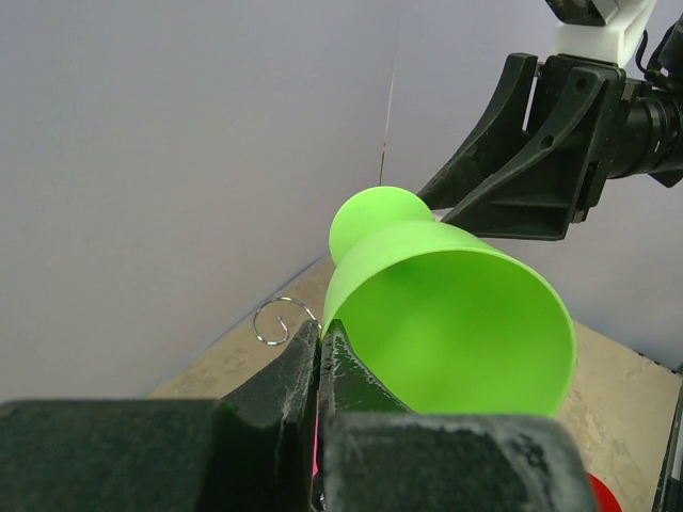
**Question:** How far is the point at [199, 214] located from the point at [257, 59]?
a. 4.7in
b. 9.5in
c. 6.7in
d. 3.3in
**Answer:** b

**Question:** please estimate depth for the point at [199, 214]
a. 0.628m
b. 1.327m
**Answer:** a

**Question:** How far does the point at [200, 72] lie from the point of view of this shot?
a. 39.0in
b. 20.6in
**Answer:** b

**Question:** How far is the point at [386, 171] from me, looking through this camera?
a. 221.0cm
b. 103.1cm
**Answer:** b

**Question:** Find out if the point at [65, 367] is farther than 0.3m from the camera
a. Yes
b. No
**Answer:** a

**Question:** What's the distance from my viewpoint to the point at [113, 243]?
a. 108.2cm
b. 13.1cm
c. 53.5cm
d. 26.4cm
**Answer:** c

